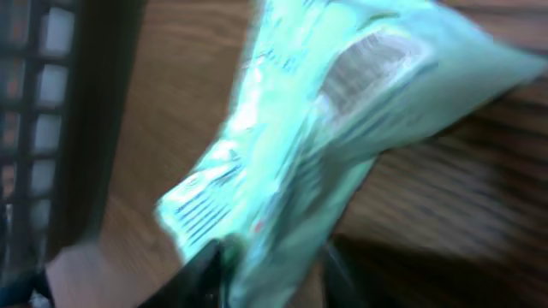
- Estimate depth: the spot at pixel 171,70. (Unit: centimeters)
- 19.2 cm.
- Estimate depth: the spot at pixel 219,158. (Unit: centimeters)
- 10.8 cm.
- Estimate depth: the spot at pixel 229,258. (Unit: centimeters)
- 9.2 cm.
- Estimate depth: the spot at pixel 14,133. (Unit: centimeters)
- 19.5 cm.
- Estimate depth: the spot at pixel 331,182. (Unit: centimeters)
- 9.0 cm.
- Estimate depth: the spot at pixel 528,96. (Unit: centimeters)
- 7.0 cm.
